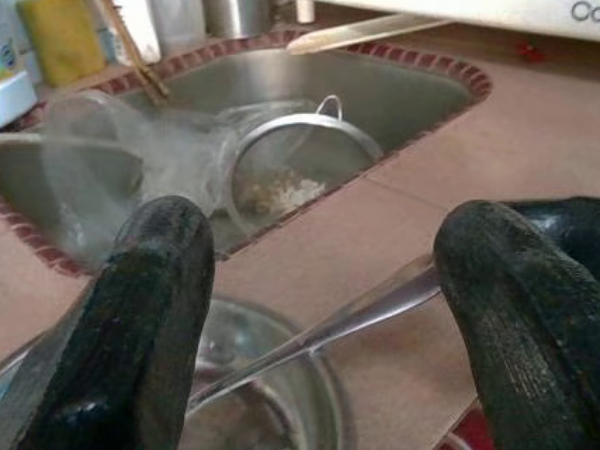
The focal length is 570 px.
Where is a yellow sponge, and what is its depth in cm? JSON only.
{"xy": [56, 17], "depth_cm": 57.6}
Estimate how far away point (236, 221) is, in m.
0.55
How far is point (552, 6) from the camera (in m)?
0.47
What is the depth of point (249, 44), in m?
0.69
